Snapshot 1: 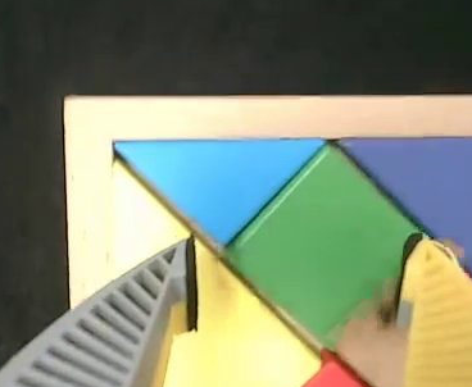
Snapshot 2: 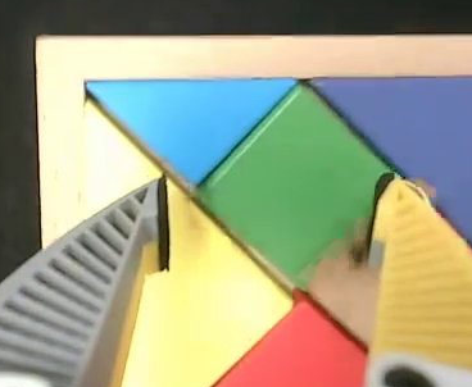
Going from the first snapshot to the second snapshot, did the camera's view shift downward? yes
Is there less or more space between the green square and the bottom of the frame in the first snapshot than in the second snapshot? less
